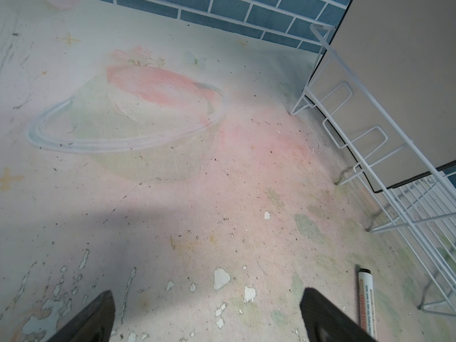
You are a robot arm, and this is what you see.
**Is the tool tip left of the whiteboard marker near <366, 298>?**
Yes

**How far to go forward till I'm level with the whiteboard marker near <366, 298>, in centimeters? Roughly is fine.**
9

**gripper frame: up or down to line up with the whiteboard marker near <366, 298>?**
down

